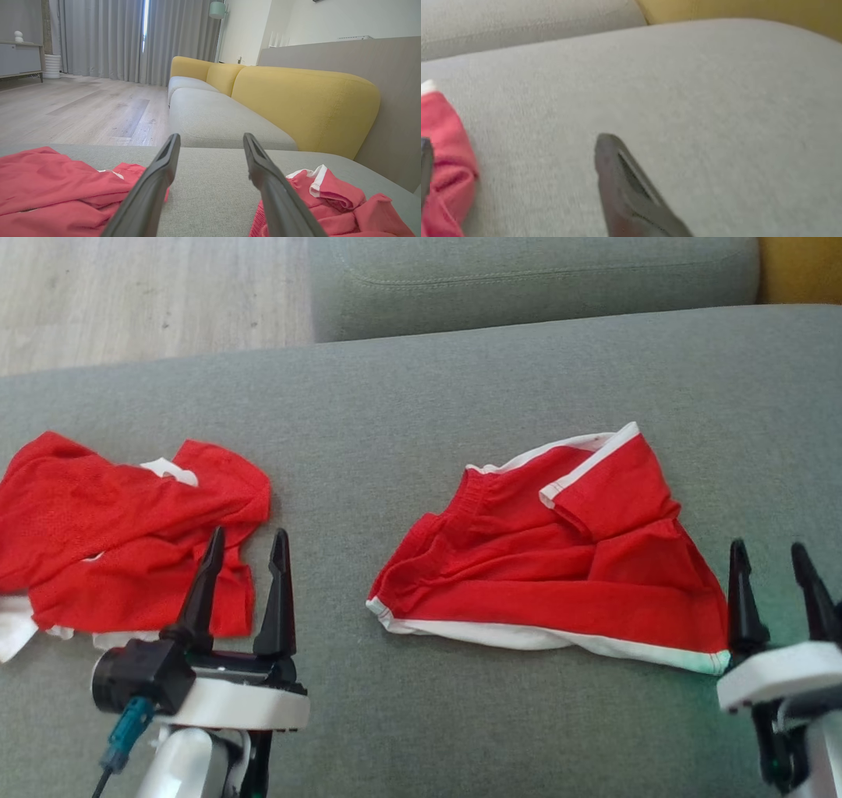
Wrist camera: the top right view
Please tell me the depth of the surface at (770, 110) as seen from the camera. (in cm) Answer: It's about 31.1 cm away.
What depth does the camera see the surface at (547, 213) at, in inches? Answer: Its depth is about 8.3 in.
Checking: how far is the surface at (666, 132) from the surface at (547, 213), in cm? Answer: Roughly 10.3 cm in a straight line.
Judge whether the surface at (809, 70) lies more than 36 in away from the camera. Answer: no
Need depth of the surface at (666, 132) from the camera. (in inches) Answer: It's about 11.0 in away.
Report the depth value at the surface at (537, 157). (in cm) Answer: It's about 24.4 cm away.
